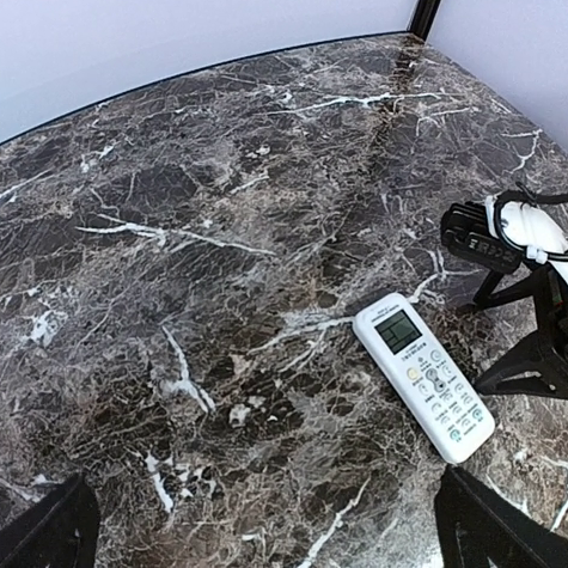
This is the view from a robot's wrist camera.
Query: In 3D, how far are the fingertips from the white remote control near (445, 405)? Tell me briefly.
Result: I estimate 20.8 cm.
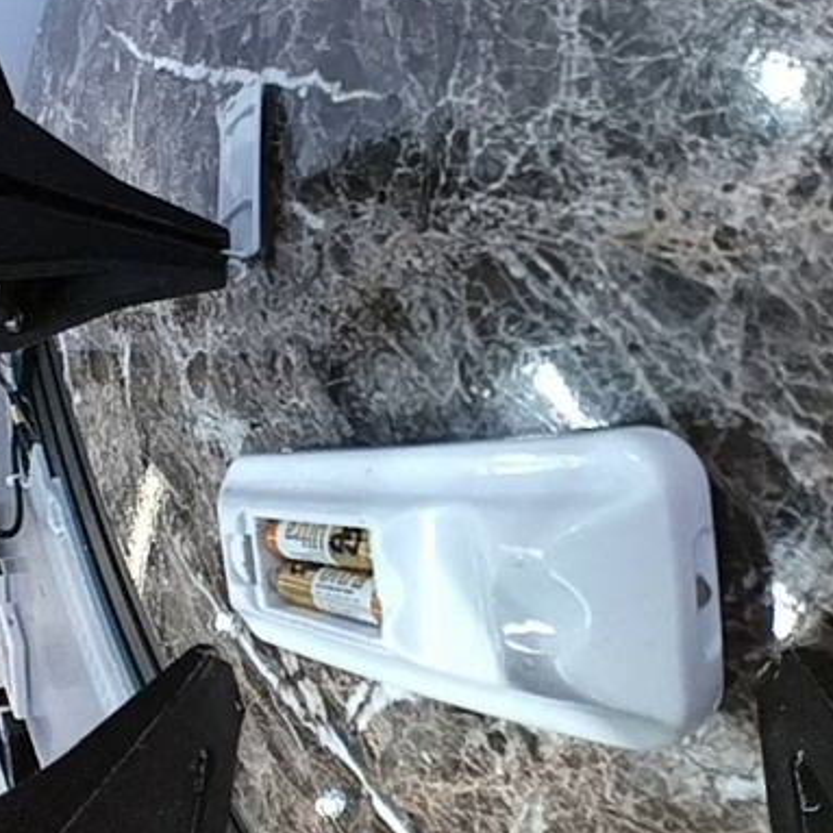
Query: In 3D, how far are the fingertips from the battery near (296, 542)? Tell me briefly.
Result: I estimate 7.1 cm.
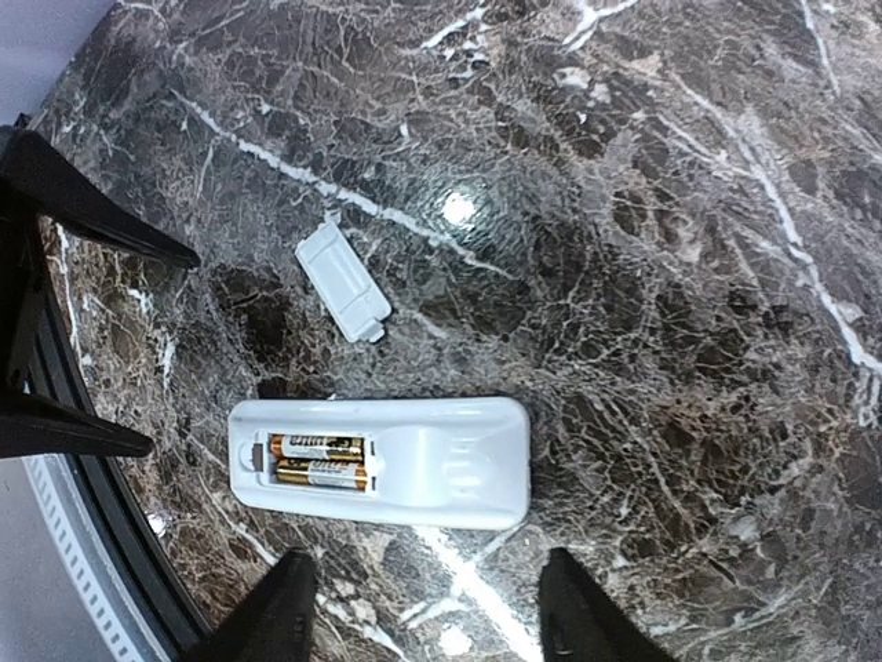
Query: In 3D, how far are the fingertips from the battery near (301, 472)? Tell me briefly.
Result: I estimate 10.3 cm.
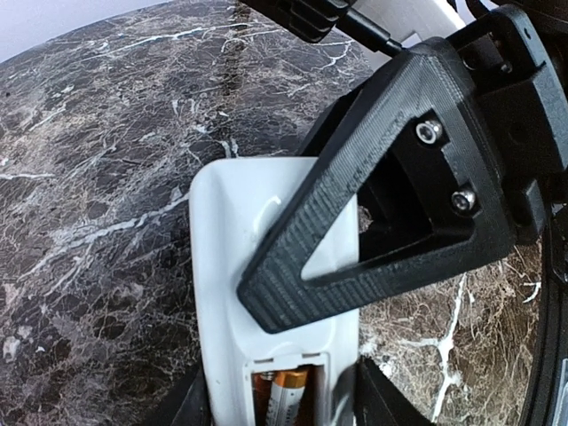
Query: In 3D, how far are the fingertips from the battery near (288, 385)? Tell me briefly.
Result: I estimate 1.0 cm.
